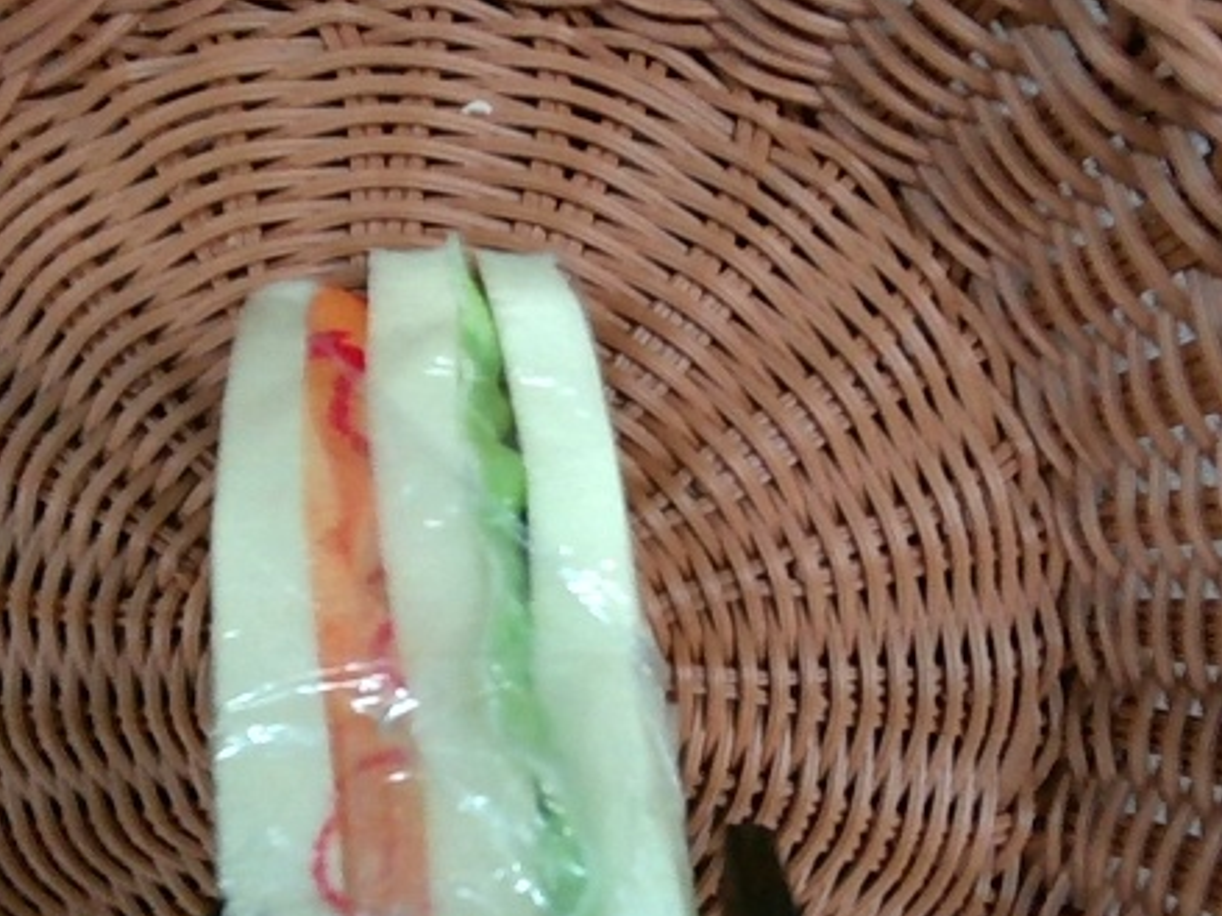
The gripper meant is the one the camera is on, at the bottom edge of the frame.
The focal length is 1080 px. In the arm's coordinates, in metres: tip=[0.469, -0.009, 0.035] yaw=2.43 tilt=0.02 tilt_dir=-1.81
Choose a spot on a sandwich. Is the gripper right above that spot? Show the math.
Sandwich: pixel (438, 764)
Spot straight below the gripper: (528, 872)
Gap right in the picture ≈ -0.004 m
Gap up in the picture ≈ 0.036 m
Picture right, in the arm's axes = (cos(yaw), sin(yaw)) = (cos(2.43), sin(2.43)) = (-0.757, 0.653)
Picture up, in the arm's axes = (-sin(yaw), cos(yaw)) = (-0.653, -0.757)
Move = gap right · picture right + gap up · picture up = -0.004 · (-0.757, 0.653) + 0.036 · (-0.653, -0.757) = (-0.020, -0.030) m
Goal = tip + move = (0.469, -0.009) + (-0.020, -0.030) = (0.449, -0.039) m
Length of the move = √((-0.020)² + (-0.030)²) = 0.036 m
Lined up (within 0.02 m)? 0.036 ≥ 0.02, so no
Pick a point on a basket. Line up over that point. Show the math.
Basket: pixel (1048, 513)
Spot straight below the gripper: (528, 872)
Gap right in the picture ≈ 0.084 m
Gap up in the picture ≈ 0.051 m
Picture right, in the arm's axes = (cos(yaw), sin(yaw)) = (cos(2.43), sin(2.43)) = (-0.757, 0.653)
Picture up, in the arm's axes = (-sin(yaw), cos(yaw)) = (-0.653, -0.757)
Move = gap right · picture right + gap up · picture up = 0.084 · (-0.757, 0.653) + 0.051 · (-0.653, -0.757) = (-0.097, 0.016) m
Goal = tip + move = (0.469, -0.009) + (-0.097, 0.016) = (0.372, 0.007) m
Length of the move = √((-0.097)² + 0.016²) = 0.098 m
Lined up to begin with (within 0.02 m)? 0.098 ≥ 0.02, so no
